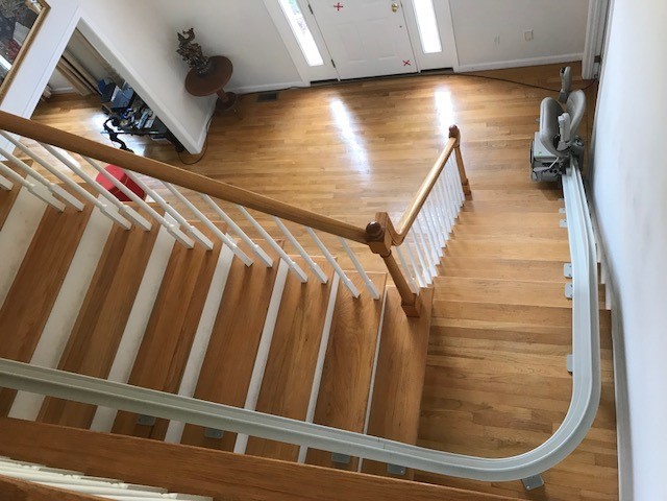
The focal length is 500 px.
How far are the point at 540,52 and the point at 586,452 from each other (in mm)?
3754

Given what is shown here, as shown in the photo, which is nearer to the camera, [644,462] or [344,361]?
[644,462]

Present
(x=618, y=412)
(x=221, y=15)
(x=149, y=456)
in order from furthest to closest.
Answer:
1. (x=221, y=15)
2. (x=618, y=412)
3. (x=149, y=456)

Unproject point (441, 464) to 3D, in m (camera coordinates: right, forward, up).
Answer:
(0.43, 1.96, -0.85)

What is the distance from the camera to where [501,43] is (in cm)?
466

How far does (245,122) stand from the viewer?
551 centimetres

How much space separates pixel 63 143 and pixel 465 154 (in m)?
3.41

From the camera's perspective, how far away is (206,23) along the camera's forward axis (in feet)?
16.6

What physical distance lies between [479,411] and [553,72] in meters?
3.54

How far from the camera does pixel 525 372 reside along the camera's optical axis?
8.38 feet

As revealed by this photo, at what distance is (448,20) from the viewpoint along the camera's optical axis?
179 inches

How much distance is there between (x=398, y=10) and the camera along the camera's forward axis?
459 centimetres

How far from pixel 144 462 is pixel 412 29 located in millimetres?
4488

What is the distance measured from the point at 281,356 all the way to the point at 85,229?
47.7 inches

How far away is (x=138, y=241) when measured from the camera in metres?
2.57

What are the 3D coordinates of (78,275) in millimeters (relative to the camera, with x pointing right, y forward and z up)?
(-1296, 2518, -125)

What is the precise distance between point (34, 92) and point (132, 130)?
1.83 m

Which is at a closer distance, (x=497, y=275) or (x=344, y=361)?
(x=344, y=361)

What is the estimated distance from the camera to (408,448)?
1.93 m

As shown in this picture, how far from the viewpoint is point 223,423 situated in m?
1.54

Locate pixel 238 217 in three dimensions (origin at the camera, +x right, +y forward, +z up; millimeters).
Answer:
(-897, 4656, 309)

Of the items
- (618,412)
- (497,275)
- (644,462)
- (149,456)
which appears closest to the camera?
(149,456)
